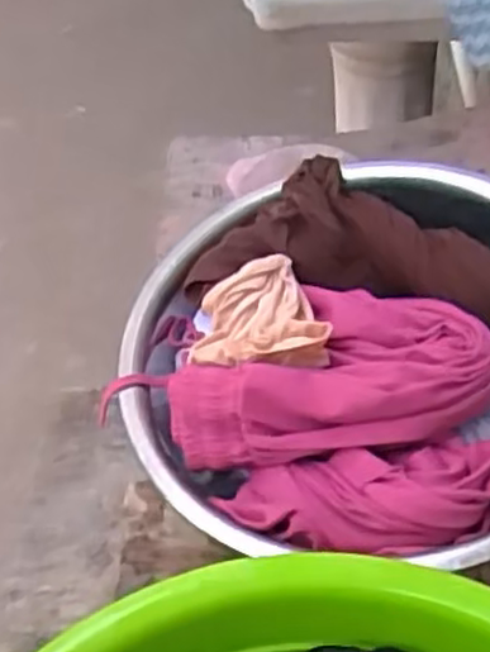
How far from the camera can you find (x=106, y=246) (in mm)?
1669

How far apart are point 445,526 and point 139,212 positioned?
1.249m

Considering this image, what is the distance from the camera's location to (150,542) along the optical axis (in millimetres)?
677

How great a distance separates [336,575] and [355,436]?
13.9cm

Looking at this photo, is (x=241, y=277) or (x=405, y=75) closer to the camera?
(x=241, y=277)

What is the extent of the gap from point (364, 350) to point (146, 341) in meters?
0.192

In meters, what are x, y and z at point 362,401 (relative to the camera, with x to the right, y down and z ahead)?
(0.077, 0.050, 0.580)

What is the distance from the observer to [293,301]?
639mm

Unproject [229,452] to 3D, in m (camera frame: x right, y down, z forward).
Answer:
(-0.010, 0.087, 0.605)

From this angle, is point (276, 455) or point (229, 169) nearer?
point (276, 455)

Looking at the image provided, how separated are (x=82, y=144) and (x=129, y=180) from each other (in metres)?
0.172

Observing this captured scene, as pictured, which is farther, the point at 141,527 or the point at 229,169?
the point at 229,169

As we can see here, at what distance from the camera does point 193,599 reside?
0.460 meters

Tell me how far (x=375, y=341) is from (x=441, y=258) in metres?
0.085

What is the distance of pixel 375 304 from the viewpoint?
0.660m

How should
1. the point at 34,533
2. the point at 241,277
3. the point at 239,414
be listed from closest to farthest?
the point at 239,414, the point at 241,277, the point at 34,533

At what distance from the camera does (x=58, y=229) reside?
66.37 inches

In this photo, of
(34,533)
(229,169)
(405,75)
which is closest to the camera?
(34,533)

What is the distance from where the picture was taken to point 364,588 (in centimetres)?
46.5

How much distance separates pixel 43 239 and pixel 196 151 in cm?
79.4

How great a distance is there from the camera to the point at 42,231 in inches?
66.36

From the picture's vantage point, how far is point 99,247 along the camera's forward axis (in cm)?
166.9

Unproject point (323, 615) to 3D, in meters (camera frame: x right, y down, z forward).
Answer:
(0.042, 0.156, 0.474)
